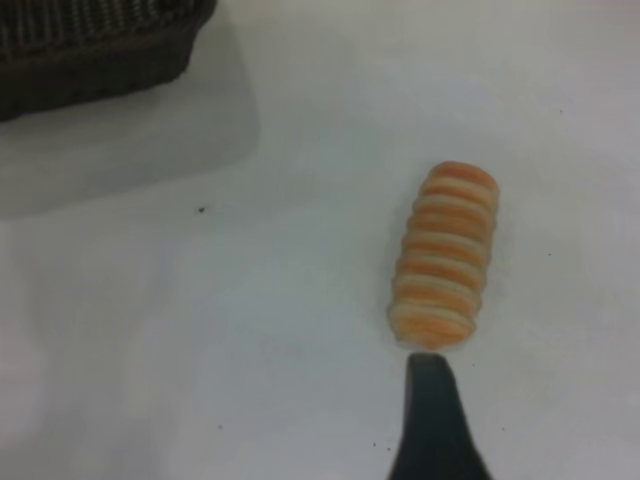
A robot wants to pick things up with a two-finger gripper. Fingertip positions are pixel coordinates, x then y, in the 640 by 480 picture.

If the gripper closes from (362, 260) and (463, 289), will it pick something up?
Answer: No

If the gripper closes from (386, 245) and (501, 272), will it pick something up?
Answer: Yes

